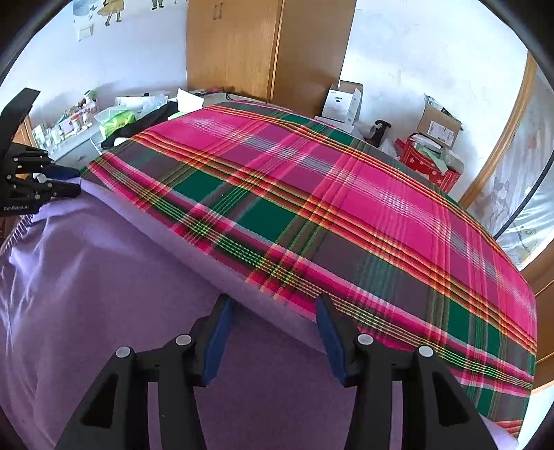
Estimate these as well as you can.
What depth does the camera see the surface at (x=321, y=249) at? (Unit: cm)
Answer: 16.3 centimetres
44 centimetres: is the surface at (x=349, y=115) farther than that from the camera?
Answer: yep
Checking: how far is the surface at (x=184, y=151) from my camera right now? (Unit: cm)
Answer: 22.3 centimetres
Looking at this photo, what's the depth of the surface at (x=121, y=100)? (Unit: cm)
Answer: 72.1 centimetres
